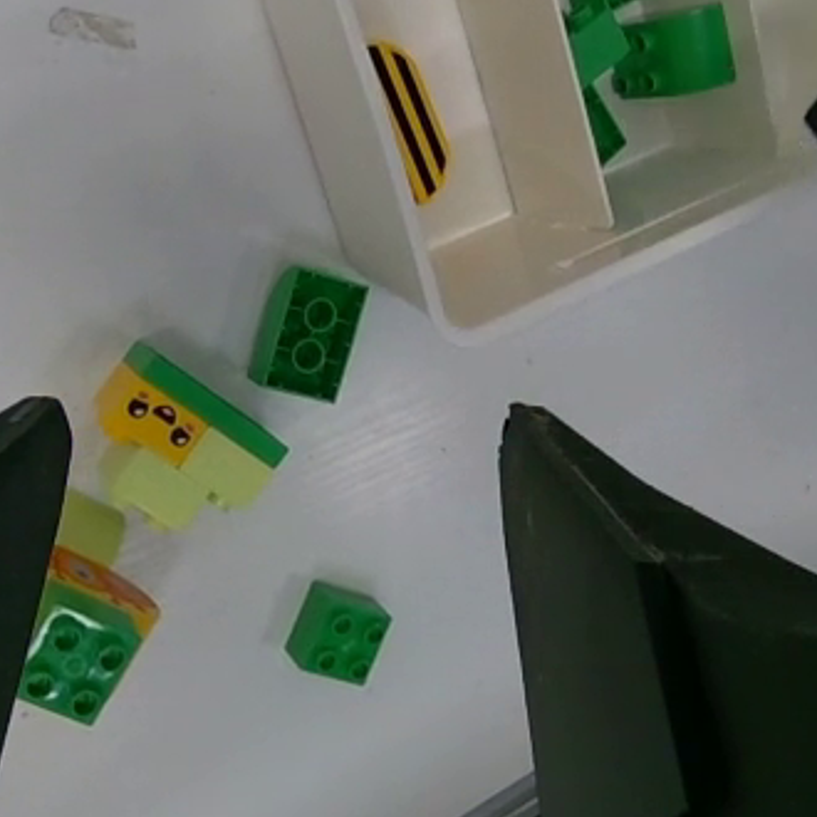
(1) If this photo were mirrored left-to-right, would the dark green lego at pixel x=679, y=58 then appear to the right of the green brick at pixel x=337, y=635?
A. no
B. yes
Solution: A
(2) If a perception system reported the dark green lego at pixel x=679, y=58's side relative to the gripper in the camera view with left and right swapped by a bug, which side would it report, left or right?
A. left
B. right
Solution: A
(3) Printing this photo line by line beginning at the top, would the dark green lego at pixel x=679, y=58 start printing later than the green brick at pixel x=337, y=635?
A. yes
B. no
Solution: B
